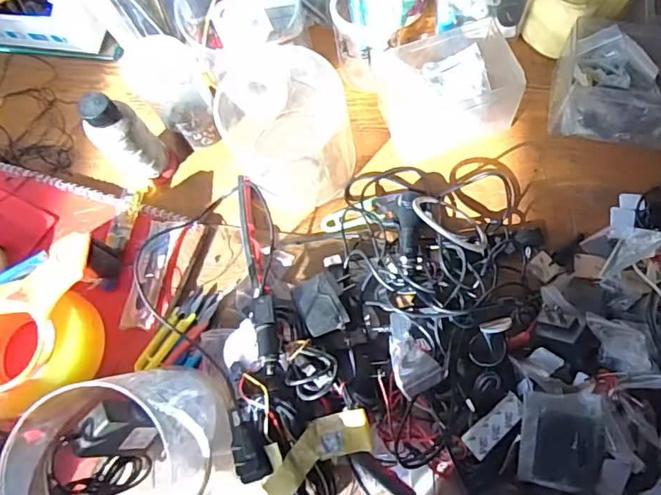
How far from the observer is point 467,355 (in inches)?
18.91

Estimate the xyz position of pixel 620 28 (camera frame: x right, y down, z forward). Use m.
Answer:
(0.308, -0.233, 0.507)

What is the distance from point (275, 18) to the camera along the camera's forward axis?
500mm

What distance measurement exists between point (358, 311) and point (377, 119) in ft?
0.774

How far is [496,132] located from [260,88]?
0.274 m

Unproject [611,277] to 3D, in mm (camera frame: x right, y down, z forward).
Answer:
(290, 31, 503)

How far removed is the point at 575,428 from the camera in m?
0.424

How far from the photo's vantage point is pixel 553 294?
0.461 metres

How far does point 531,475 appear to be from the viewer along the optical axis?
447 millimetres

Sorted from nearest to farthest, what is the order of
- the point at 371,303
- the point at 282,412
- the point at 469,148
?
1. the point at 282,412
2. the point at 371,303
3. the point at 469,148

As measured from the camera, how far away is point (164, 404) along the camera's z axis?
1.361 ft

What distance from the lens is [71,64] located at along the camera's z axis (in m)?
0.683

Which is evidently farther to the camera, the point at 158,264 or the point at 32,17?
the point at 32,17

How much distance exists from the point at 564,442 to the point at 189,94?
1.620 ft

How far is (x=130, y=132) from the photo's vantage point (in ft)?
1.769

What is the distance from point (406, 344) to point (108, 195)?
373mm

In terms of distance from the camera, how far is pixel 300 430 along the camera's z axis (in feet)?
1.534

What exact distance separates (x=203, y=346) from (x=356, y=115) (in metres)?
0.307

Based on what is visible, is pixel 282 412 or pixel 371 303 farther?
pixel 371 303

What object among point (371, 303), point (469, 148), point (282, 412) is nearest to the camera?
point (282, 412)

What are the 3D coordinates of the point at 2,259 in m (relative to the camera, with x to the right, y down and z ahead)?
(-0.338, 0.011, 0.593)

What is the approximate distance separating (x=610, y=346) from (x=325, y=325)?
257mm

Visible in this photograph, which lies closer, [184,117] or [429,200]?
[429,200]
